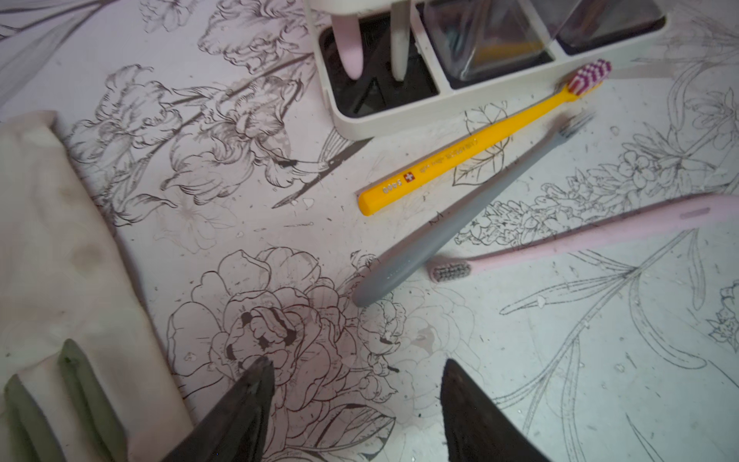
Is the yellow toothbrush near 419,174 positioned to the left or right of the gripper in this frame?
right

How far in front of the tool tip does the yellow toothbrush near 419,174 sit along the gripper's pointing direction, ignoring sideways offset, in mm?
95 millimeters

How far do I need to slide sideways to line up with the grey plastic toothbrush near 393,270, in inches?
right 0.8 inches

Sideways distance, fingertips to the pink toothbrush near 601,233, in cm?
right 14.6 centimeters

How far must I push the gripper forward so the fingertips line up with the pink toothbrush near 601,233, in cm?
7.3 centimeters

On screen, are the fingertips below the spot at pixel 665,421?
no

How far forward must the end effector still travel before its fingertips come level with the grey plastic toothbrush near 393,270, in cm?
5.9 centimeters

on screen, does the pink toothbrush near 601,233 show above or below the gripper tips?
above

